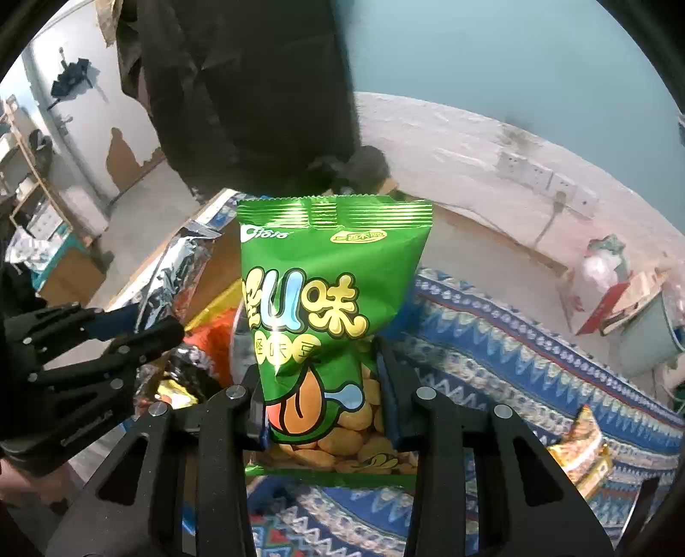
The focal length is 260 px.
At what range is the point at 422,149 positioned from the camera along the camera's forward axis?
0.753 meters

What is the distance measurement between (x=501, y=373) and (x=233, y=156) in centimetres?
68.2

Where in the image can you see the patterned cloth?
(492, 334)

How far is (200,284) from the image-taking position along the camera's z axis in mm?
305

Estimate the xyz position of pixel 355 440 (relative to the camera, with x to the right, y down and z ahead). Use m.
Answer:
(0.008, 0.056, 0.078)

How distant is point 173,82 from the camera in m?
0.417

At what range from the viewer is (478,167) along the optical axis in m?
0.668

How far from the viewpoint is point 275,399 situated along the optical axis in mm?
75

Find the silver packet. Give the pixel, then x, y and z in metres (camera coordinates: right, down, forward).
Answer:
(171,270), at (-0.102, -0.004, 0.146)

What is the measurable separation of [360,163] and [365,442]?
2.798 ft

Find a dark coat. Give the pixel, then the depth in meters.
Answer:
(239, 86), 0.460 meters

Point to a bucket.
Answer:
(650,334)

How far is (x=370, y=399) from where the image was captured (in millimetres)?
84

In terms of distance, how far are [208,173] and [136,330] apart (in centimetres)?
67.2

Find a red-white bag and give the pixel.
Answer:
(603, 274)

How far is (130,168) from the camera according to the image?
167.2cm

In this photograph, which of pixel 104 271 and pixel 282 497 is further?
pixel 104 271

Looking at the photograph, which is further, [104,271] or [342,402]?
[104,271]

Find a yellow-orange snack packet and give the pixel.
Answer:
[582,445]

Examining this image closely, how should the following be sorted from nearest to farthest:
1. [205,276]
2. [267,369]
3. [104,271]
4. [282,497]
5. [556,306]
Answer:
[267,369]
[282,497]
[205,276]
[556,306]
[104,271]

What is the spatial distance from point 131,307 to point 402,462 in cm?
18.5

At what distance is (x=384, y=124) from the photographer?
0.766 m

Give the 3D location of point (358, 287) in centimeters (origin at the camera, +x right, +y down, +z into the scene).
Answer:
(0.9, 0.3, 9.0)
